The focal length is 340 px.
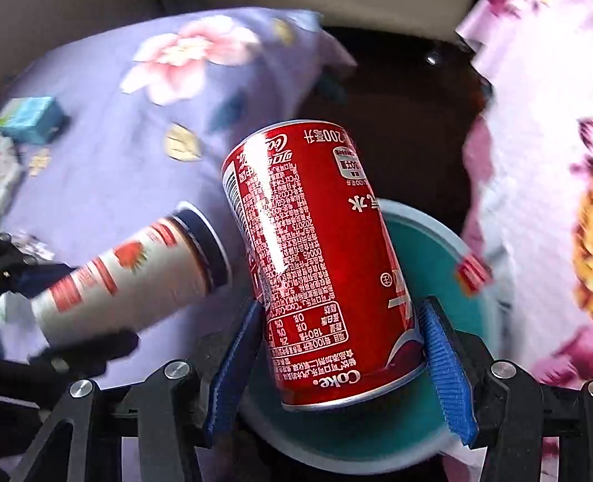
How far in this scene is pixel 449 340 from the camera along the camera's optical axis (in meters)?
0.087

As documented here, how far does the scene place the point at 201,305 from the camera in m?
0.232

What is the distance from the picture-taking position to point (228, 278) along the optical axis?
0.196 m

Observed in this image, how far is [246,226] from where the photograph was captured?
0.370ft

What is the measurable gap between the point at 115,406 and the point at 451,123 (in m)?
1.016

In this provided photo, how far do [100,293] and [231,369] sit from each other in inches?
3.92

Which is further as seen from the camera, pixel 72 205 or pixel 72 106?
pixel 72 106

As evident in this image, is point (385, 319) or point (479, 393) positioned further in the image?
point (385, 319)

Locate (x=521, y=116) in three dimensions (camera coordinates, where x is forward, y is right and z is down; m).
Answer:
(0.308, 0.252, -0.140)

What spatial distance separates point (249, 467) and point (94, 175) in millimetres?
369

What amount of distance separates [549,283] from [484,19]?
43.8 cm

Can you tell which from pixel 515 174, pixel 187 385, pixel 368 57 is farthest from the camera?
pixel 368 57

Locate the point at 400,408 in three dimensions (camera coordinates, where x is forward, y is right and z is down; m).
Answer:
(0.315, 0.102, 0.177)

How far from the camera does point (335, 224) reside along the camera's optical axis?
10.1 cm

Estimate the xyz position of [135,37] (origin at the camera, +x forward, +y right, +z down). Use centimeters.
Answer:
(37.6, -23.4, -27.3)

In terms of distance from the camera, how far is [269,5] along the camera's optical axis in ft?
2.752

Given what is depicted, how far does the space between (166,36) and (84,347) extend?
38.5 centimetres

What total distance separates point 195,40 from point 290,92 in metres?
0.137

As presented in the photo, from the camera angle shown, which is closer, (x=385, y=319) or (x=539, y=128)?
(x=385, y=319)

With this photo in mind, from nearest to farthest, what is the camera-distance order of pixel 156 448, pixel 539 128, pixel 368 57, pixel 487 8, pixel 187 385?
1. pixel 156 448
2. pixel 187 385
3. pixel 539 128
4. pixel 487 8
5. pixel 368 57

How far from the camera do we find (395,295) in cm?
10.0

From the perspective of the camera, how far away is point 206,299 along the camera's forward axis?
0.772 feet

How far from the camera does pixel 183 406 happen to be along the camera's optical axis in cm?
7.3
